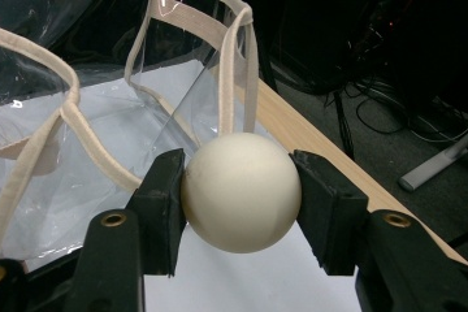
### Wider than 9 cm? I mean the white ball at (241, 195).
No

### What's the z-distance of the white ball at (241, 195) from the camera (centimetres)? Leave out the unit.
8.2

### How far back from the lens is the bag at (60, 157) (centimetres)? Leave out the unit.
17.3

